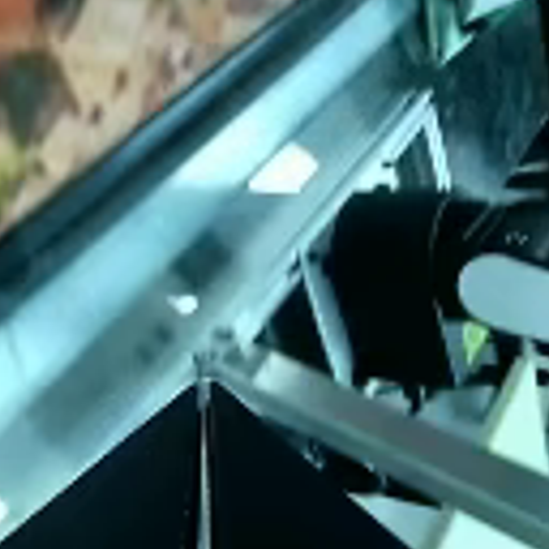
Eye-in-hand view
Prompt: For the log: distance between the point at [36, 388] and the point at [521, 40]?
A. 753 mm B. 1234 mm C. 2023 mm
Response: A

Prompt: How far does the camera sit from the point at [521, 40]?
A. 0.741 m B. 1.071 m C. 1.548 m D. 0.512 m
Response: B

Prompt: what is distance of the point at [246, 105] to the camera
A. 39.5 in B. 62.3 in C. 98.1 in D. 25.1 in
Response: D

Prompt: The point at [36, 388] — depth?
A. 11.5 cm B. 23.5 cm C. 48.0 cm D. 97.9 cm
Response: C

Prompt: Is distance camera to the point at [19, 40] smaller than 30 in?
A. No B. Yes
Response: B

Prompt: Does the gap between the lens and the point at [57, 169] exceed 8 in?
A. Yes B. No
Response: A

